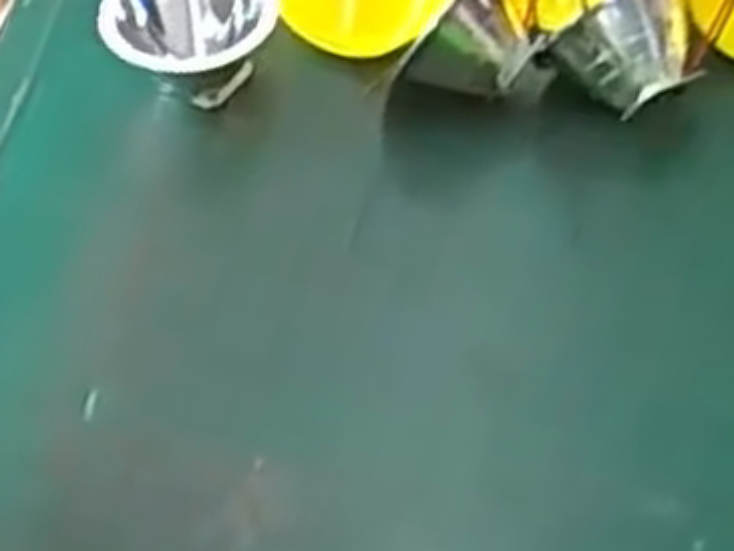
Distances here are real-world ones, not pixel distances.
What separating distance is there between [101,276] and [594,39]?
134mm

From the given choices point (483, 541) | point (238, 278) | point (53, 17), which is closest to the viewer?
point (483, 541)

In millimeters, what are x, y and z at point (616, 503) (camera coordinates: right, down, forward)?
(50, 46, 321)

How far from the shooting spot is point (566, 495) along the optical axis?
0.32m

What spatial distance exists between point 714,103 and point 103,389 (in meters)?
0.17

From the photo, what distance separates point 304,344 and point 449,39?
0.309 feet

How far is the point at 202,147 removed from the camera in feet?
1.31

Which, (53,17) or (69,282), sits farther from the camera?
(53,17)

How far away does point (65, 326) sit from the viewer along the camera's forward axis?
357mm

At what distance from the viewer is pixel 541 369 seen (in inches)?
13.57

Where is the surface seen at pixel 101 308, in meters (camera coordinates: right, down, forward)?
(-0.061, 0.008, 0.362)

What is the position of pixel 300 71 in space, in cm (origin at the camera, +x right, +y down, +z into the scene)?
(-1.8, -5.5, 42.1)

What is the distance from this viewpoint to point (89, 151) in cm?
39.2

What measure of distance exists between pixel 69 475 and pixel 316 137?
12.0 centimetres

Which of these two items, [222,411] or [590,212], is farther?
[590,212]

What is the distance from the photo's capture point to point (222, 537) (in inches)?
12.49

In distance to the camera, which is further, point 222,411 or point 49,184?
point 49,184

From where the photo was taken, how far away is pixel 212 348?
35.3cm

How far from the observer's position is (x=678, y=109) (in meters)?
0.41

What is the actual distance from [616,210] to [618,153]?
23 millimetres

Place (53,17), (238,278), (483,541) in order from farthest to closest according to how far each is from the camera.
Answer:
(53,17) → (238,278) → (483,541)

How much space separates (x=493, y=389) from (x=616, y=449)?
0.03 meters

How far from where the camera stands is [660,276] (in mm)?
361
